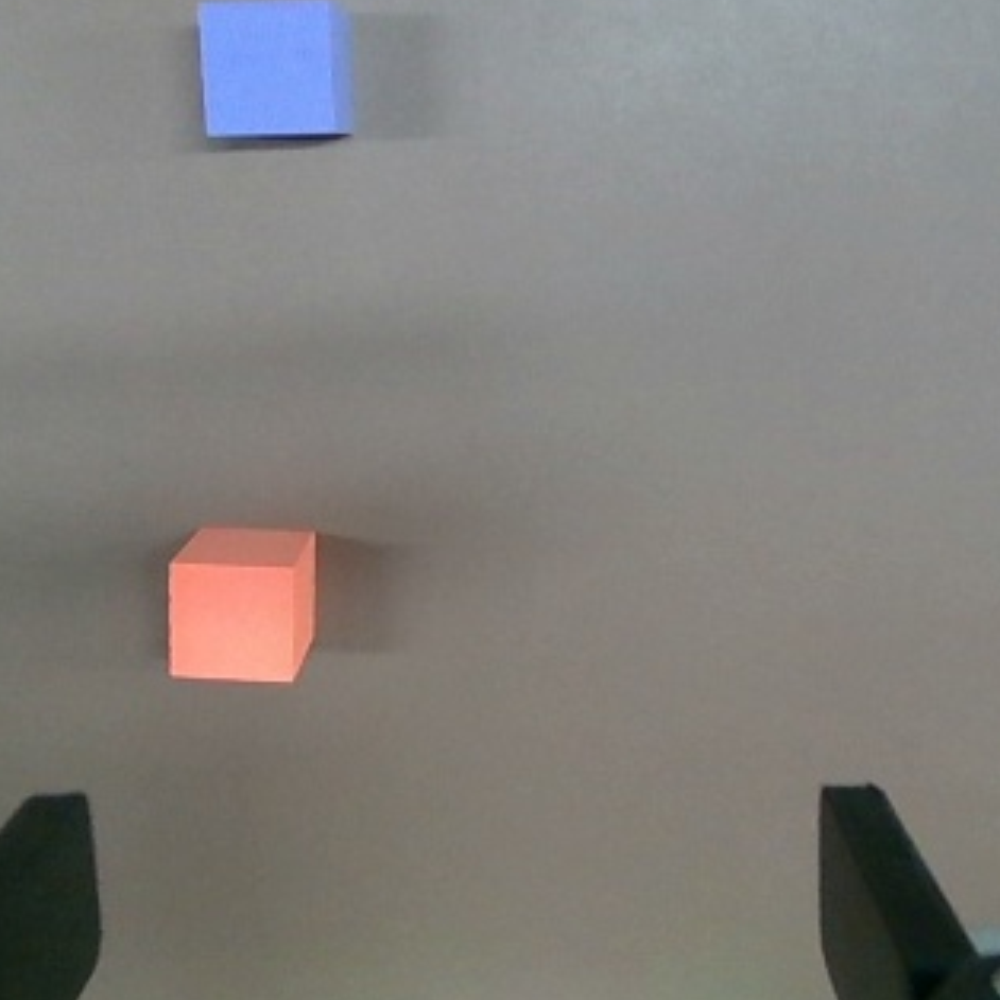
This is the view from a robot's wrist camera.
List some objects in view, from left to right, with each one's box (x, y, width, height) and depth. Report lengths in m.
- orange cube: [169, 525, 146, 157], 0.601 m
- blue cube: [197, 0, 157, 140], 0.555 m

